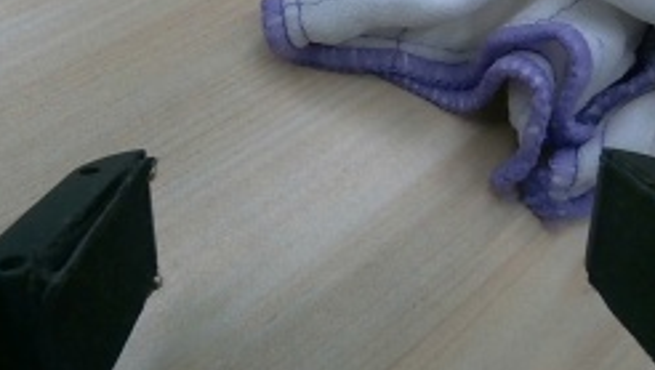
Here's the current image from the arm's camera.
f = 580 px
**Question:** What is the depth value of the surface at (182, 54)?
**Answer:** Roughly 14.7 centimeters from the viewpoint.

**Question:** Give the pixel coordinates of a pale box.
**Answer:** I don't see any pale box in this image.

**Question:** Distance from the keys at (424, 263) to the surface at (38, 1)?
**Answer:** I don't see the keys anywhere in the frame.

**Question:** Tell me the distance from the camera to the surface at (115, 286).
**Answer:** About 7.8 centimeters from the camera.

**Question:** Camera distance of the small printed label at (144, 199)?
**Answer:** This image doesn't seem to have a small printed label in it.

